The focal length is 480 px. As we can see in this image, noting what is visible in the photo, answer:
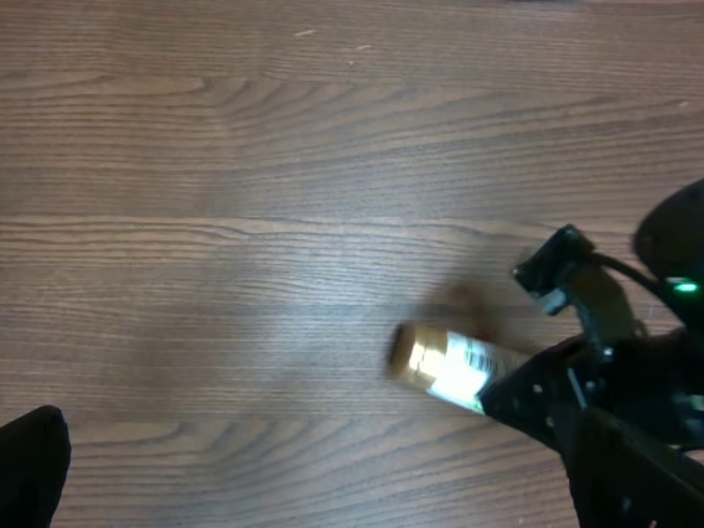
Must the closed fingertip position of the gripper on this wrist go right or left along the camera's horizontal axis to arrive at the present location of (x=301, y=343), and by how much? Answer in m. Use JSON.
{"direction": "left", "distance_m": 0.032}

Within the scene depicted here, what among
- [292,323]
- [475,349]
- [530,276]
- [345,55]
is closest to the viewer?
[530,276]

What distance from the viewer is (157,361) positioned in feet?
1.191

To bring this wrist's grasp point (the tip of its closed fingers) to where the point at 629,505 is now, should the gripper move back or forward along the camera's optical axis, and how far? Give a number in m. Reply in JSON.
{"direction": "back", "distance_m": 0.017}

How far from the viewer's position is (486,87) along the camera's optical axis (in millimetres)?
441

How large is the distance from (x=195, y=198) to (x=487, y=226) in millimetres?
249

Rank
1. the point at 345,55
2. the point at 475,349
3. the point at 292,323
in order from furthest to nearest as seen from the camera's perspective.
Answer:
the point at 345,55, the point at 292,323, the point at 475,349

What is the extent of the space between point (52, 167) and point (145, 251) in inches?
4.13

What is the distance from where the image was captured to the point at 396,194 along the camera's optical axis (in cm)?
41.3

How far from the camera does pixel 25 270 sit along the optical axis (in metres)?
0.355

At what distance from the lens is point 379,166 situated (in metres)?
0.414

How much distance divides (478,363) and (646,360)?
0.115m

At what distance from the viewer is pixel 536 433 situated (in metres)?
0.313

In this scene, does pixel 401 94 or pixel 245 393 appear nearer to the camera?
pixel 245 393

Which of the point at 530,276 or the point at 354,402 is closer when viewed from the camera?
the point at 530,276

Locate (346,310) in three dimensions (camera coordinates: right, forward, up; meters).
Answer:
(-0.005, 0.393, -0.038)

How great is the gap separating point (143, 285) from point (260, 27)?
24.6 centimetres

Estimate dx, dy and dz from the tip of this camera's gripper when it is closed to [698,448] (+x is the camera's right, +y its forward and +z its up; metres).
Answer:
(0.177, 0.150, -0.055)

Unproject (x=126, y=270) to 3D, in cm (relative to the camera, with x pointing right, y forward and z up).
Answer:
(-18.1, 36.8, -0.5)

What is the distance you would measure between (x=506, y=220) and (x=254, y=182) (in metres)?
0.220

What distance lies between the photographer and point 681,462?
2.81 inches

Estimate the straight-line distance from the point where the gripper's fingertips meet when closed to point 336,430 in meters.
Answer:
0.301

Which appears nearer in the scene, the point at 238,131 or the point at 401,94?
the point at 238,131

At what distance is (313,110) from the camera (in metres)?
0.411

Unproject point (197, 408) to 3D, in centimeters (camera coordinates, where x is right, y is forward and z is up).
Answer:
(-12.2, 36.3, -11.3)

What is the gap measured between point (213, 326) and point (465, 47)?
1.096 feet

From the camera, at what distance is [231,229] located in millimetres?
386
